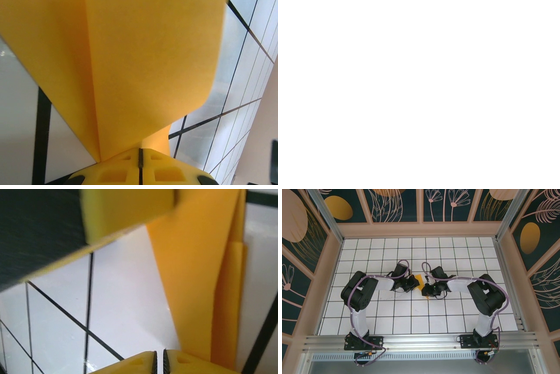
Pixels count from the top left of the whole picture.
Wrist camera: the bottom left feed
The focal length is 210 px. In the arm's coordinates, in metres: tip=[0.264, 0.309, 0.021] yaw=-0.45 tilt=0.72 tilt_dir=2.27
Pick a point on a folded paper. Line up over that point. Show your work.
Folded paper: at (199, 276)
Spot straight below the gripper: (174, 351)
Gap right in the picture ≈ 0.014 m
Gap up in the picture ≈ 0.038 m
Picture right, in the arm's axes = (cos(yaw), sin(yaw)) = (cos(-0.45), sin(-0.45)) = (0.900, -0.435)
Picture up, in the arm's axes = (-sin(yaw), cos(yaw)) = (0.435, 0.900)
Move = gap right * picture right + gap up * picture up = 0.014 * (0.900, -0.435) + 0.038 * (0.435, 0.900) = (0.029, 0.028) m
Goal = tip + move = (0.264, 0.309) + (0.029, 0.028) = (0.293, 0.337) m
Length of the move = sqrt(0.029^2 + 0.028^2) = 0.040 m
Lined up before the move (within 0.02 m)? 0.040 >= 0.02, so no
